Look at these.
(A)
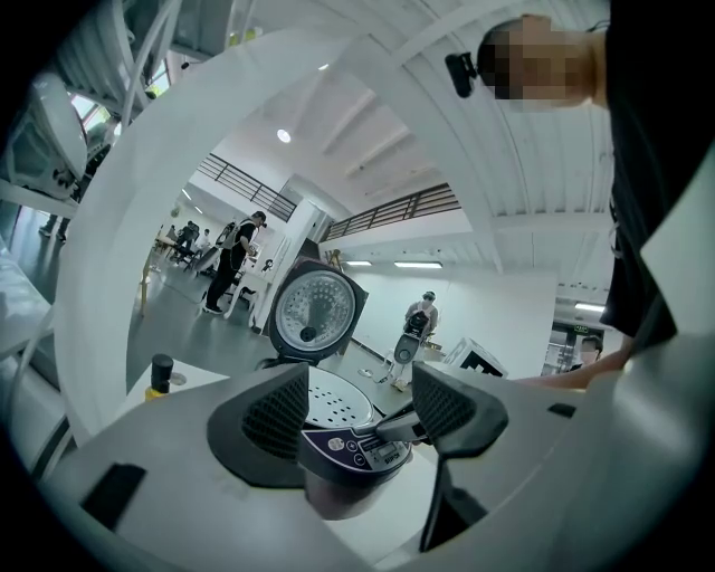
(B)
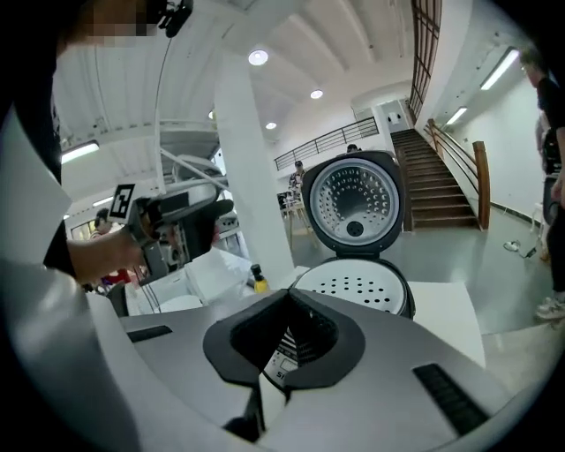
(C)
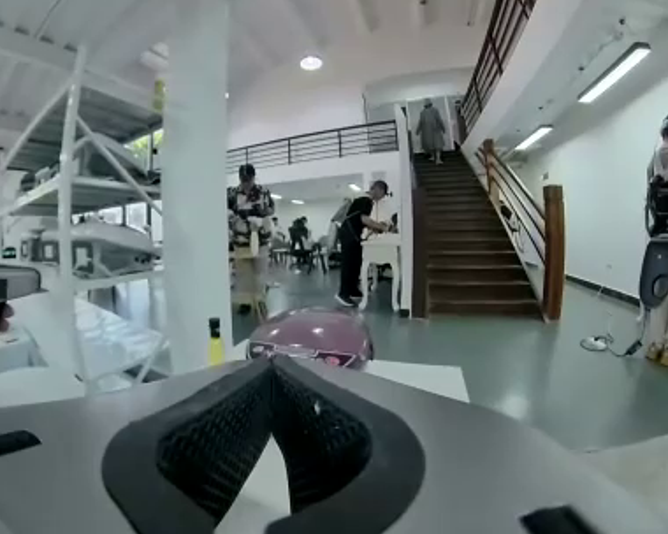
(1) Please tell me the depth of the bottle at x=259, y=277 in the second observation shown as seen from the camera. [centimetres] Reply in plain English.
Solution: The depth is 43 centimetres.
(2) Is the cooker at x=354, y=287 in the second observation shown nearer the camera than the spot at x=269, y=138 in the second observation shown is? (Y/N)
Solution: Y
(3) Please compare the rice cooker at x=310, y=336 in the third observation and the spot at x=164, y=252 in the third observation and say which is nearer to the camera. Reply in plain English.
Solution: The rice cooker at x=310, y=336 in the third observation is closest.
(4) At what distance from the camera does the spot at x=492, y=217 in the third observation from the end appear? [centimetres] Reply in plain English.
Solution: The camera is 176 centimetres from the spot at x=492, y=217 in the third observation from the end.
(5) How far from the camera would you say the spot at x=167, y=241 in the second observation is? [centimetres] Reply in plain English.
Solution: Roughly 15 centimetres from the viewpoint.
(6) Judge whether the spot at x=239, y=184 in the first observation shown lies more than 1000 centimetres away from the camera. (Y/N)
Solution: N
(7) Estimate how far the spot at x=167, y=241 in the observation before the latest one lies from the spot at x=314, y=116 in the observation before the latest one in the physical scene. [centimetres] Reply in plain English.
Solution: Close to 774 centimetres.
